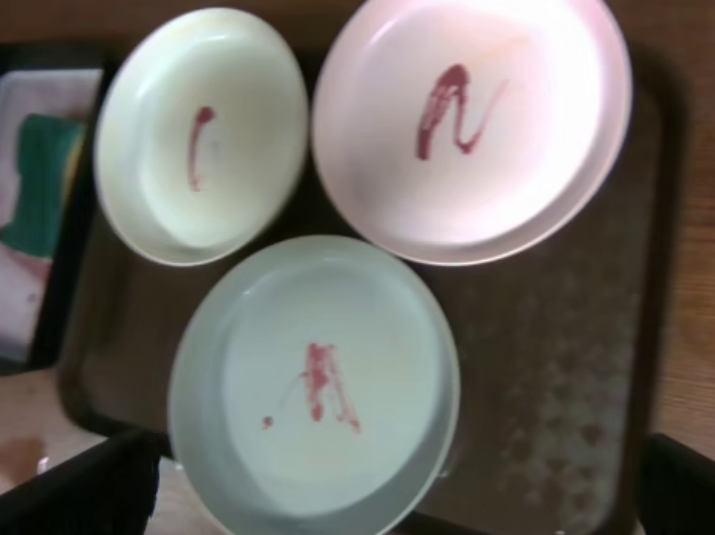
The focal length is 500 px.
In the gripper's forward direction, the gap from the tips to the round pale sauce-streaked plate near x=313, y=405 measures 17.6 centimeters.
Counting only the direction the gripper points, the dark brown rectangular tray near x=554, y=311 is ahead of the jaw tips by 17.9 centimeters.
